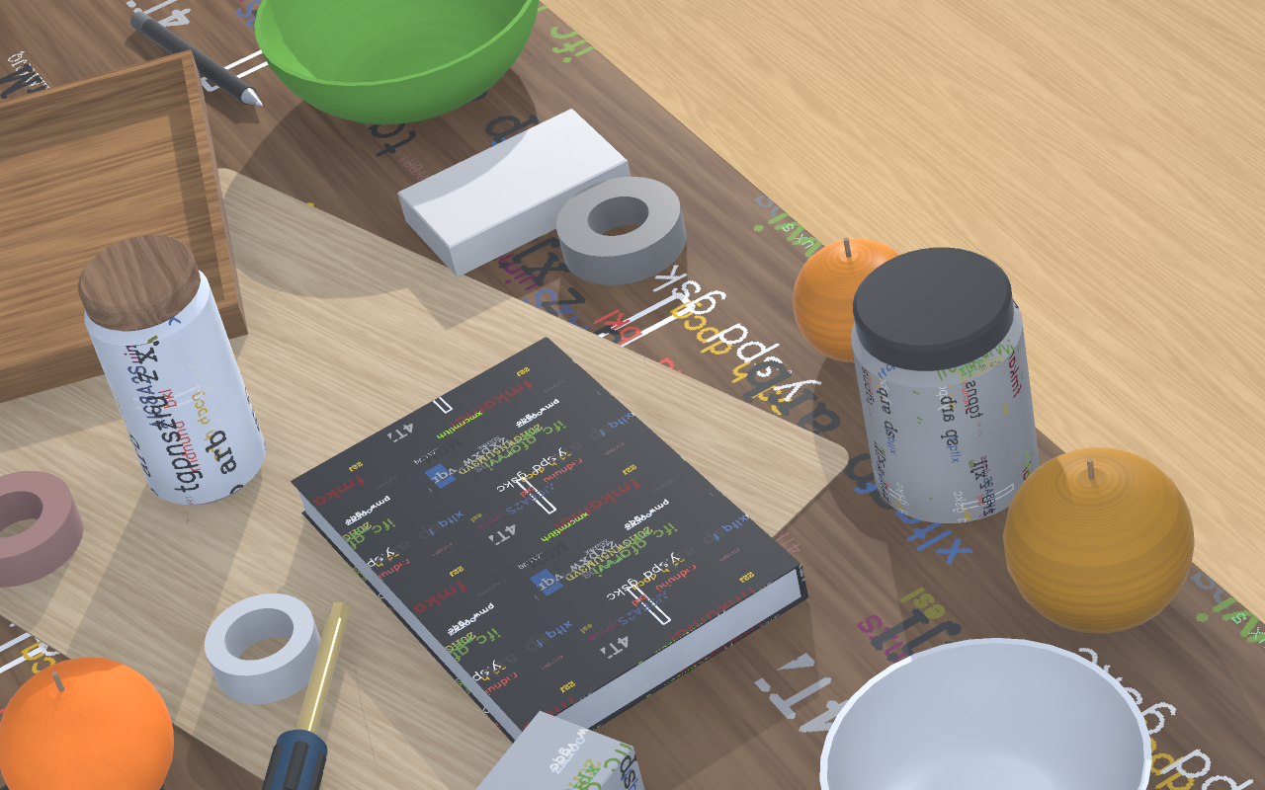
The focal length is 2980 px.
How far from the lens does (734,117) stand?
9.357 feet

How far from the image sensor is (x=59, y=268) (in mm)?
1603

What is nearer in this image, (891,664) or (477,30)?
(891,664)

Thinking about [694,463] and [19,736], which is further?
[694,463]

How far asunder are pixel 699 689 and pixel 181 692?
0.24 meters

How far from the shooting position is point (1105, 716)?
1218 millimetres

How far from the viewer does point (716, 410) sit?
142.9 centimetres

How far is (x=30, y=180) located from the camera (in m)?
1.67

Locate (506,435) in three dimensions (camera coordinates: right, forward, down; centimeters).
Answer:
(-5.9, 140.8, 1.9)

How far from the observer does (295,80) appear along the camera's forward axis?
1.61m

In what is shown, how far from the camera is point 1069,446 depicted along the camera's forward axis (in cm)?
243.4

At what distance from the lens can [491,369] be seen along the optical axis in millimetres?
1446

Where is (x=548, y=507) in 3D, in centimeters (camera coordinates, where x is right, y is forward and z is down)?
(-3.8, 136.6, 5.1)

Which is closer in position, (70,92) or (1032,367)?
(70,92)

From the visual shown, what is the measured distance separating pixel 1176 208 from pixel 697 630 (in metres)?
1.44

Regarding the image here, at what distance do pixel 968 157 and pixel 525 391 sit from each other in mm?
1377

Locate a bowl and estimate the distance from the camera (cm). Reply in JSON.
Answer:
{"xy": [391, 52], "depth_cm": 170.1}

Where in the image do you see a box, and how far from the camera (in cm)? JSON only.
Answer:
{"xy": [508, 191], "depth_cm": 155.3}

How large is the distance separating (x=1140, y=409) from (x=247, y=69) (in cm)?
99.2
